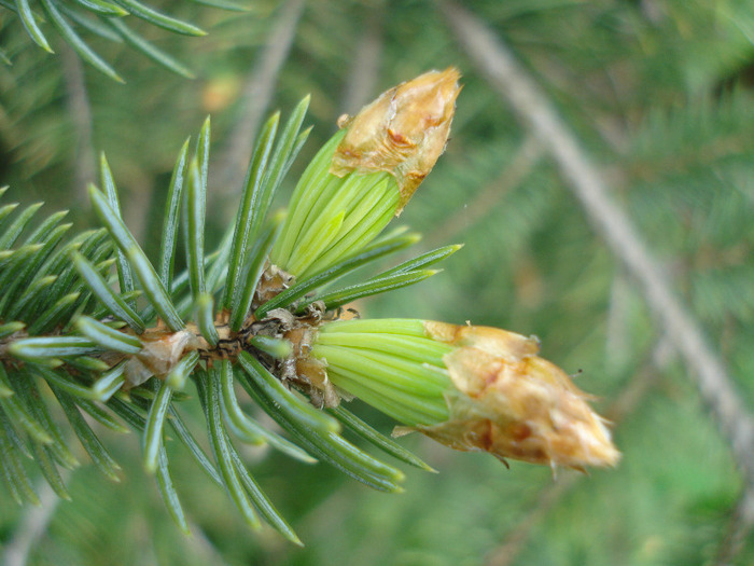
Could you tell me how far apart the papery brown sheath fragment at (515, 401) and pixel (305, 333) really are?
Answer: 1.8 cm
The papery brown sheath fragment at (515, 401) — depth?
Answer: 6.4 cm
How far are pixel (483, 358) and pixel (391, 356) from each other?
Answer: 0.8 cm
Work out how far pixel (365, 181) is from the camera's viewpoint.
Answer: 7.2 cm
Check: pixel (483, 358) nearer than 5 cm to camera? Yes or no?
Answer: no
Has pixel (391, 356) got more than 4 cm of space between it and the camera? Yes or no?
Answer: yes
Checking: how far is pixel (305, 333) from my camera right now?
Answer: 7.1 cm
